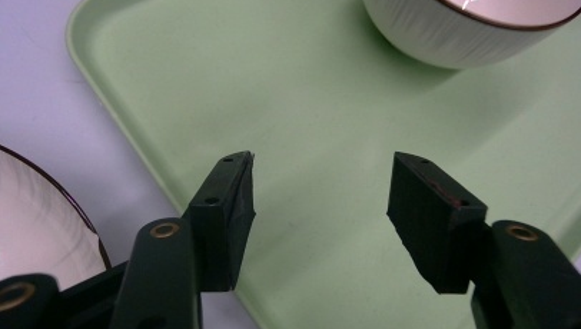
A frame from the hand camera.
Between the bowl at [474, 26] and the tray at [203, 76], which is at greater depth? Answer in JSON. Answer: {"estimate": "tray"}
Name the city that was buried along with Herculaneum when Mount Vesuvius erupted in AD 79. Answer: Pompeii was buried in that eruption.
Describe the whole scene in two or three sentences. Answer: A pale green tray with rounded corners lies on a light, lavender-tinted surface, with a white, dark-rimmed bowl on it near the top right. Another white piece of dishware with a dark rim is partly visible at the left edge. Two black gripper fingers reach in from the bottom of the view, open and apart.
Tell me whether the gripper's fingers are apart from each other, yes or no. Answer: Yes, there is a clear gap between the two fingers.
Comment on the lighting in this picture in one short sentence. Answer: The lighting is soft and somewhat dim, with gentle shadows.
